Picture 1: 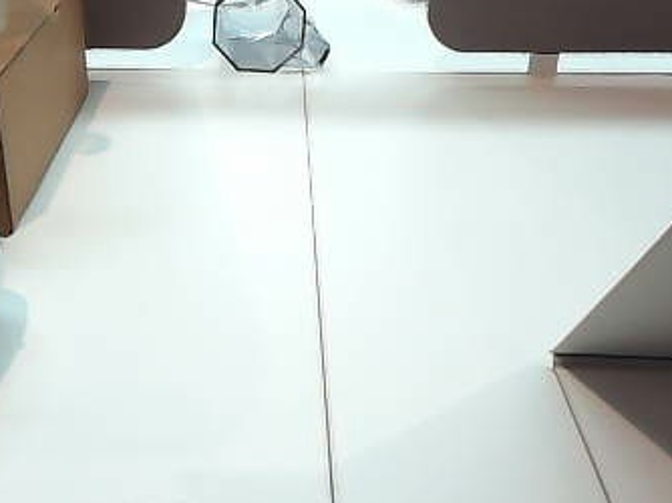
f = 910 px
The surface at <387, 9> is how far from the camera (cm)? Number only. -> 96.3
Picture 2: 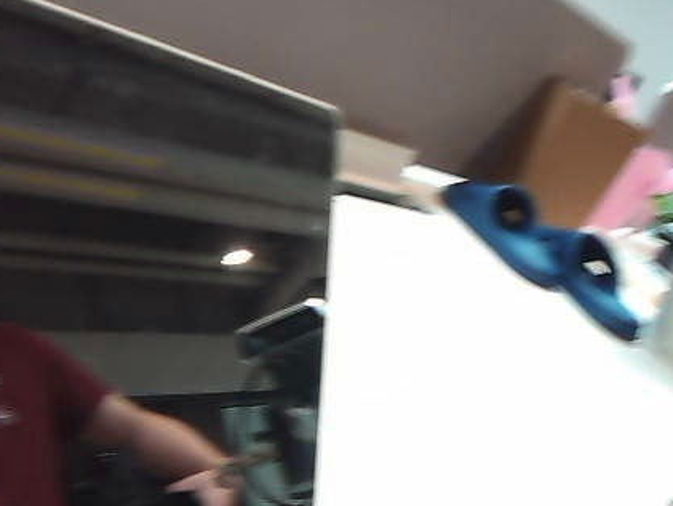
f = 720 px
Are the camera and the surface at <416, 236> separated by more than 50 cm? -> yes
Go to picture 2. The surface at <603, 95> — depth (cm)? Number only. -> 124.8
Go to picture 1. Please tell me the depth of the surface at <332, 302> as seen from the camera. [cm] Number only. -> 45.7
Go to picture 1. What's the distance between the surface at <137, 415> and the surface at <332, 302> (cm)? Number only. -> 12.2
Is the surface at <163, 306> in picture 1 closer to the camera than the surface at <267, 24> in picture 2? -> yes
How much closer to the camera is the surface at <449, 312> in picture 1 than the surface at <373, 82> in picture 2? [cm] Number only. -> 53.6
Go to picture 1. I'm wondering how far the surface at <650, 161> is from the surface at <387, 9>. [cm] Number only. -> 41.9
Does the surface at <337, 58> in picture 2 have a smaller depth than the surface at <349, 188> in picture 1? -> no
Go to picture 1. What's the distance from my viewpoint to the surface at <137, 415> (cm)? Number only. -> 37.5
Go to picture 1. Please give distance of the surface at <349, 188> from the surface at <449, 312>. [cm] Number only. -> 14.6
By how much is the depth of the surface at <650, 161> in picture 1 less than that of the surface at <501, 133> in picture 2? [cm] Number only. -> 55.2
